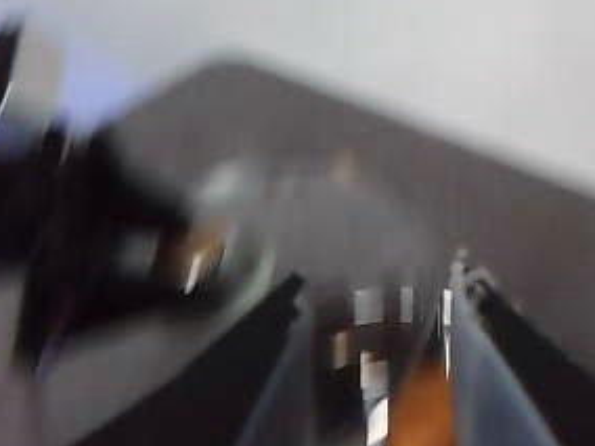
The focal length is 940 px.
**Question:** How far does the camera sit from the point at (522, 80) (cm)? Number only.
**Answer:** 94.4

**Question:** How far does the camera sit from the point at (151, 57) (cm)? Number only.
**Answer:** 137.9

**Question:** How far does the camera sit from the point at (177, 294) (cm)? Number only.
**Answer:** 48.9

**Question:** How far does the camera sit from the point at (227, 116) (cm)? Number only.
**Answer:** 113.2

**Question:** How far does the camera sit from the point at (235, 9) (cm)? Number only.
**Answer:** 118.7

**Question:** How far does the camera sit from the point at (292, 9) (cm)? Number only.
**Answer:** 111.7

